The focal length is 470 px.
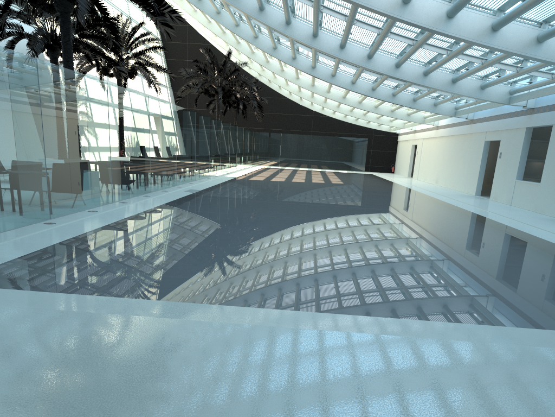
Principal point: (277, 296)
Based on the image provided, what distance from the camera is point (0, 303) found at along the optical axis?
4.30 metres

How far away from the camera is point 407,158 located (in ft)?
115

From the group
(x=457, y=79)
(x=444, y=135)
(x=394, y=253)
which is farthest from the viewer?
(x=444, y=135)

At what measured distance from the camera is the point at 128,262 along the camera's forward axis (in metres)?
6.08

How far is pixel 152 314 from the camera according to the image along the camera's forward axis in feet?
14.0

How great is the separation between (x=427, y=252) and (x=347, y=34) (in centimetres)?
883

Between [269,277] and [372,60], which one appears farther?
[372,60]

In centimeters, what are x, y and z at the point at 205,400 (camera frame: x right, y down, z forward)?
(-43, 62, 283)

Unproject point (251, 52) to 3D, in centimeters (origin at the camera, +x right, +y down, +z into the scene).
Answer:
(-145, -1375, 2666)

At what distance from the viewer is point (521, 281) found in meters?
6.31

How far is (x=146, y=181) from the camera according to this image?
13474mm

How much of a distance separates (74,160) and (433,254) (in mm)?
7002

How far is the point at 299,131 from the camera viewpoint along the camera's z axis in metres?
39.7

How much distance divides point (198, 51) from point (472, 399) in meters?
41.6

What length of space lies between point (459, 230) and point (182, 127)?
10823 millimetres

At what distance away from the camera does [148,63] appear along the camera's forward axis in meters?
21.8

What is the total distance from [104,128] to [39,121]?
263 cm

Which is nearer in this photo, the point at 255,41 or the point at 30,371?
the point at 30,371

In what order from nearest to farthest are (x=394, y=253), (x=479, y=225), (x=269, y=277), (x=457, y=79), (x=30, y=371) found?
(x=30, y=371) → (x=269, y=277) → (x=394, y=253) → (x=479, y=225) → (x=457, y=79)

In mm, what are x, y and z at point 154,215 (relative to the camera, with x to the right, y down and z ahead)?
(-2622, -1733, 10092)

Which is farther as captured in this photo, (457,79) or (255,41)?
(255,41)

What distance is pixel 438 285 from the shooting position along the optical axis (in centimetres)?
588

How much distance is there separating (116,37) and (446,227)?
9.87m
